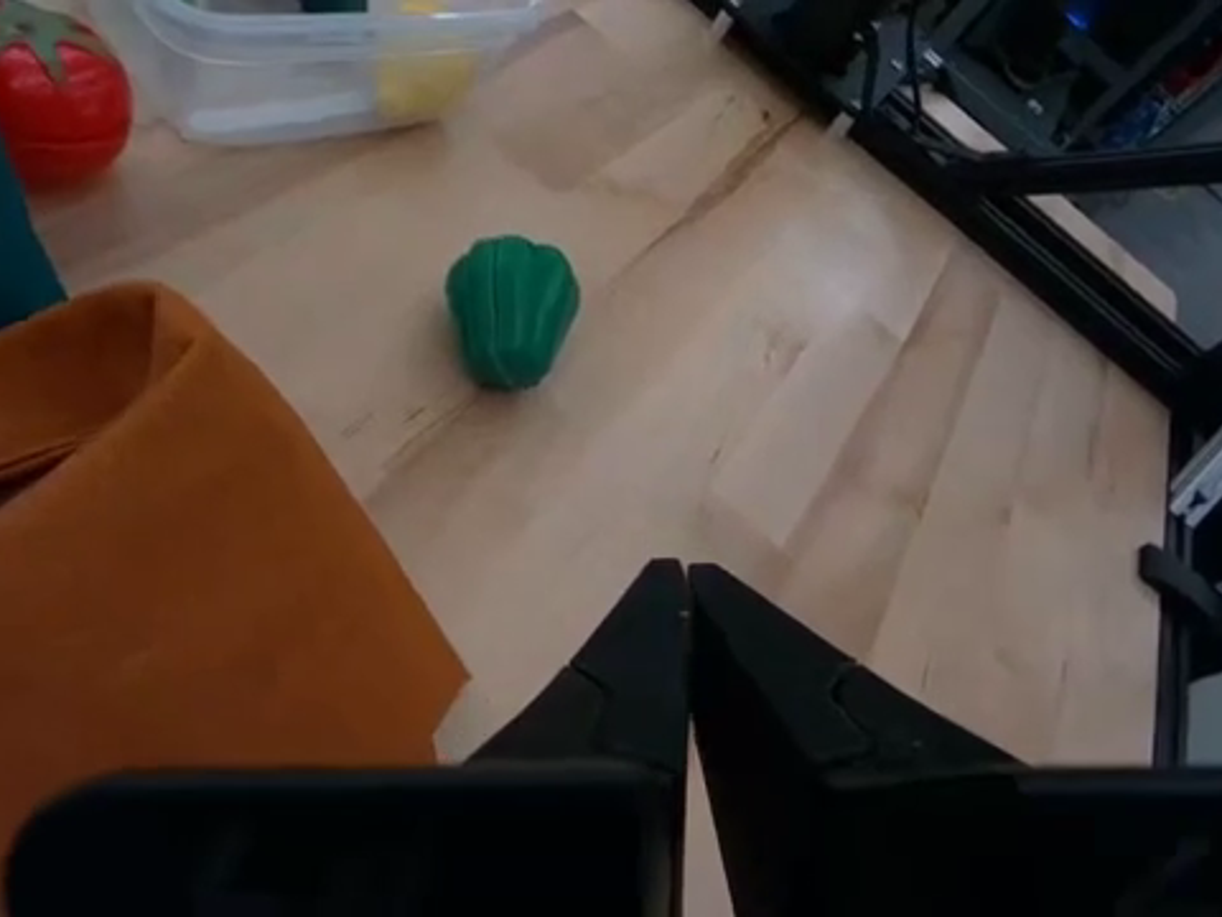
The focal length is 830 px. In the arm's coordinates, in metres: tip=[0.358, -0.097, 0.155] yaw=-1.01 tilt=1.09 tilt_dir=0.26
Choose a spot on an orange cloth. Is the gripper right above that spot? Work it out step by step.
Orange cloth: pixel (70, 561)
Spot straight below the gripper: (362, 849)
Error right in the picture: about -0.081 m
Error up in the picture: about 0.026 m
Picture right, in the arm's axes = (cos(yaw), sin(yaw)) = (cos(-1.01), sin(-1.01)) = (0.532, -0.847)
Picture up, in the arm's axes = (-sin(yaw), cos(yaw)) = (0.847, 0.532)
Move = error right * picture right + error up * picture up = -0.081 * (0.532, -0.847) + 0.026 * (0.847, 0.532) = (-0.021, 0.082) m
Goal = tip + move = (0.358, -0.097) + (-0.021, 0.082) = (0.337, -0.015) m
Length of the move = sqrt((-0.021)^2 + 0.082^2) = 0.085 m
Lined up (within 0.02 m)? 0.085 >= 0.02, so no
